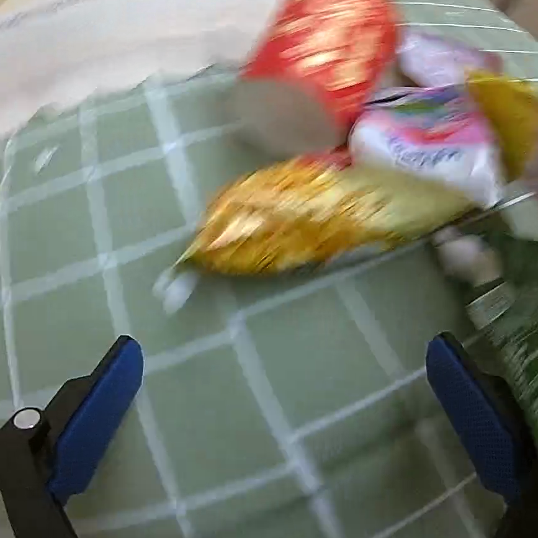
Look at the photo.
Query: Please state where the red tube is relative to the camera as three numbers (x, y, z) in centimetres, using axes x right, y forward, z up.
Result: (1.7, 13.6, 7.5)
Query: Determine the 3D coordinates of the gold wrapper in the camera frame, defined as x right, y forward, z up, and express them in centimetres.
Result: (0.7, 12.2, 0.5)
